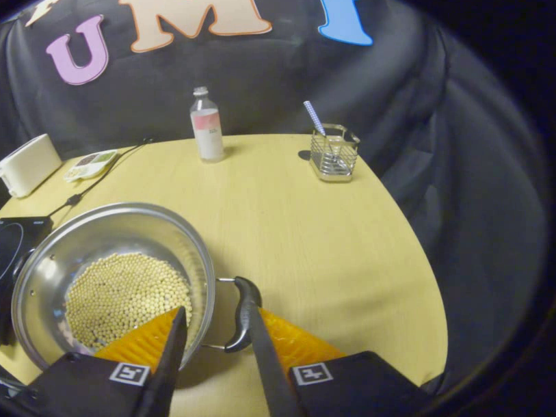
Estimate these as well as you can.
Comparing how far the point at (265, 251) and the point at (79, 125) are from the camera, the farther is the point at (79, 125).
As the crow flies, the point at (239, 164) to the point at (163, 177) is 17.1 cm.
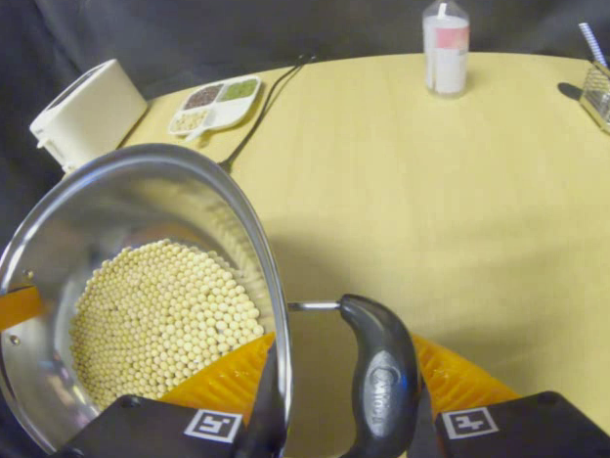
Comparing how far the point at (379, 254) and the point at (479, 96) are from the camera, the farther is the point at (479, 96).
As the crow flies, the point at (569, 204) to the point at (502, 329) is 17.3 cm.
